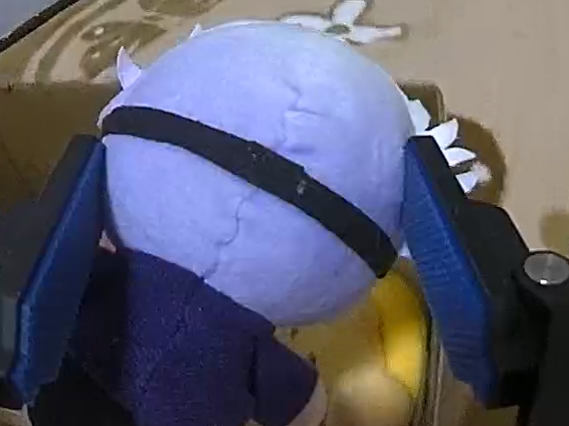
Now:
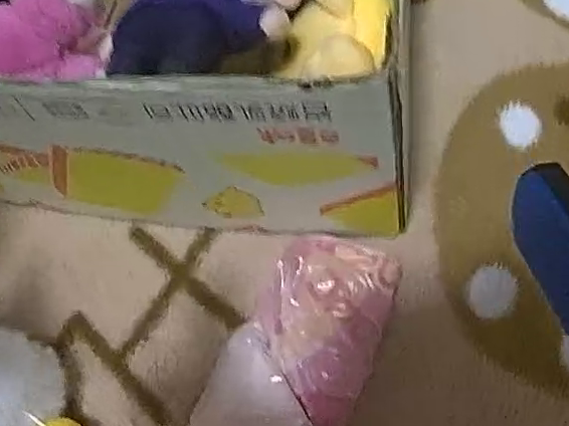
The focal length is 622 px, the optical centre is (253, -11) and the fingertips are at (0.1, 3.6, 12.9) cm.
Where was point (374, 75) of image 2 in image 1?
out of view
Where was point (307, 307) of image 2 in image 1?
out of view
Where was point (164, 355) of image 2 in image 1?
out of view
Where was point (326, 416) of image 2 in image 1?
out of view
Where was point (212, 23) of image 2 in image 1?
[238, 345]
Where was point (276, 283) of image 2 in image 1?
out of view
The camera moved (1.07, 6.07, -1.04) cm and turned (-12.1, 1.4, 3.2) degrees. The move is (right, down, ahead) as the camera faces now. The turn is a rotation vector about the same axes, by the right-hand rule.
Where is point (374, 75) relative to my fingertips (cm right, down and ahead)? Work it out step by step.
Same point in image 1: out of view, so can't triangulate
Depth ≈ 15.7 cm
Right of the camera = (x - centre x) * depth / focal length = (374 - 253) * 15.7 / 622 = 3.1 cm
Down from the camera = (y - centre y) * depth / focal length = (75 - (-11)) * 15.7 / 622 = 2.2 cm
Offset = (right, down, depth) - fingertips = (3.1, 2.2, 15.7) - (0.1, 3.6, 12.9) = (3.0, -1.4, 2.8) cm
If I closed now, would that point be between the fingertips? no
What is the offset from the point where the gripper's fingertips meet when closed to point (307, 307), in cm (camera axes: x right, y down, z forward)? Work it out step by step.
Same point in image 1: out of view, so can't triangulate
Depth ≈ 19.8 cm
Right of the camera ≈ 1.9 cm
Down from the camera ≈ 11.2 cm
Offset = (right, down, depth) - fingertips = (1.9, 11.2, 19.8) - (0.1, 3.6, 12.9) = (1.8, 7.6, 6.9) cm
If I closed now, would that point be between the fingertips? no
